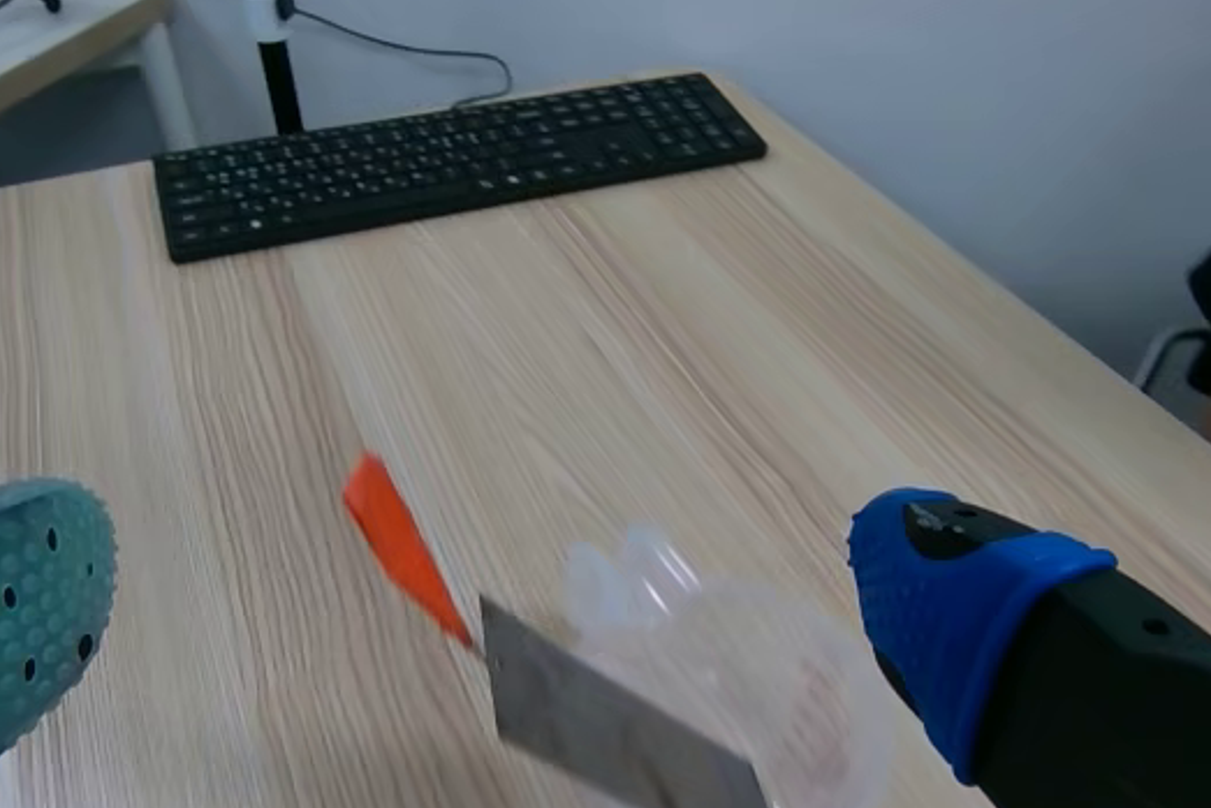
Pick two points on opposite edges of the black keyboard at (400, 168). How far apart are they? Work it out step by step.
True size ≈ 41.8 cm
Opposite edges: (163, 210), (735, 109)
Size in the image = √((735 - 163)² + (210 - 109)²) = 581 px
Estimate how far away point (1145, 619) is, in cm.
7.5
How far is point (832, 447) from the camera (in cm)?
46.2
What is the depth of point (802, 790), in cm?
33.6
